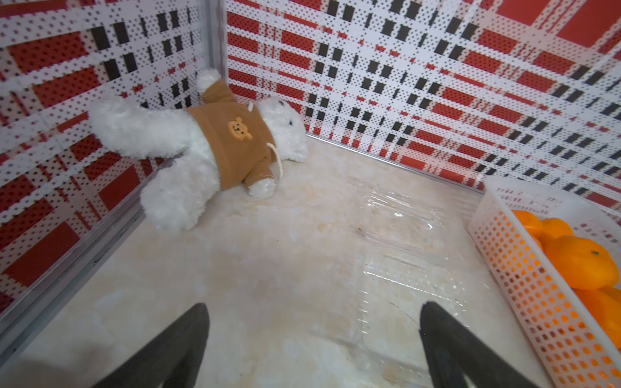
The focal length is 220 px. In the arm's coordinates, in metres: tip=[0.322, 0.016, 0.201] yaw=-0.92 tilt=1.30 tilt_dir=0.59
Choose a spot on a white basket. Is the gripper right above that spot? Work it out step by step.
White basket: at (546, 321)
Spot straight below the gripper: (272, 386)
Offset right in the image ~ 0.351 m
Offset up in the image ~ 0.066 m
Image right, in the arm's axes = (cos(yaw), sin(yaw)) = (cos(-0.92), sin(-0.92)) = (0.606, -0.796)
Image up, in the arm's axes = (-sin(yaw), cos(yaw)) = (0.796, 0.606)
Move = offset right * image right + offset up * image up = 0.351 * (0.606, -0.796) + 0.066 * (0.796, 0.606) = (0.265, -0.239) m
Target = tip + move = (0.322, 0.016) + (0.265, -0.239) = (0.587, -0.223) m
Distance to move = sqrt(0.265**2 + (-0.239)**2) = 0.357 m
Lined up (within 0.02 m)? 0.357 >= 0.02, so no
